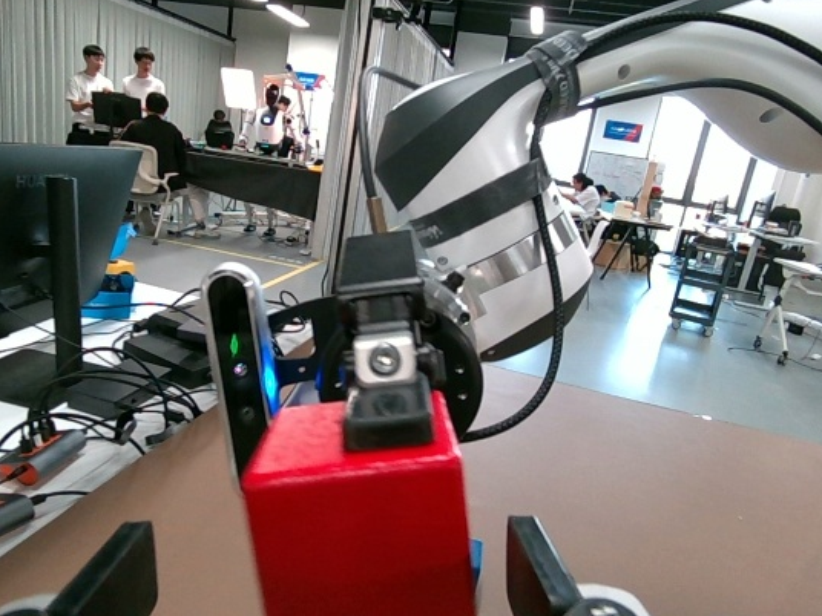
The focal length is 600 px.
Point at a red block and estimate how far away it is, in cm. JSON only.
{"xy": [359, 529], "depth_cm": 18.2}
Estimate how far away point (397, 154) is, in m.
0.39
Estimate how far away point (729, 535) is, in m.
0.83
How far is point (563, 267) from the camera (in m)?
0.40
